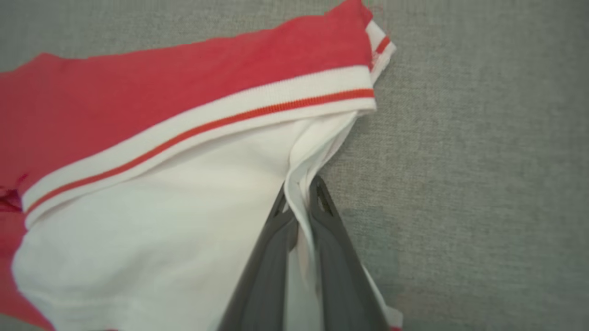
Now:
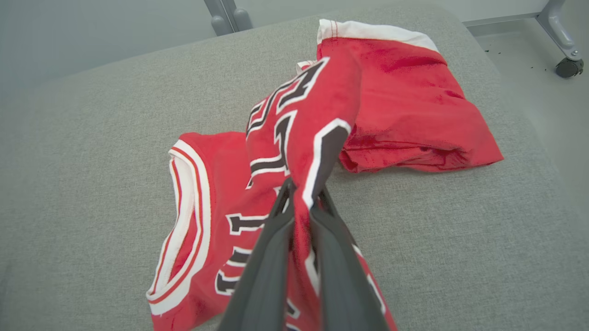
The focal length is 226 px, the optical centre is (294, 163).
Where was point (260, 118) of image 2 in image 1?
moved
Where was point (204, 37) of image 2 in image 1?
out of view
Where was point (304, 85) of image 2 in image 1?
moved
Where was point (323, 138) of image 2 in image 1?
moved
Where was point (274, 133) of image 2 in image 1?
moved
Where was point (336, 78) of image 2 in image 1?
moved
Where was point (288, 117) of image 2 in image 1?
moved
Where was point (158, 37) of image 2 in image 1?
out of view
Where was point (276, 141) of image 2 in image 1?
moved
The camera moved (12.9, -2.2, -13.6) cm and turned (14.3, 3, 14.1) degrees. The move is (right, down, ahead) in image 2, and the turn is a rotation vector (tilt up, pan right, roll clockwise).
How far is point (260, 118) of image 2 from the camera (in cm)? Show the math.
Match in image 1: it moved, so can't triangulate
Depth ≈ 12.8 cm
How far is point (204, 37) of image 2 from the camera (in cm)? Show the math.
Match in image 1: out of view, so can't triangulate
Depth ≈ 66.1 cm
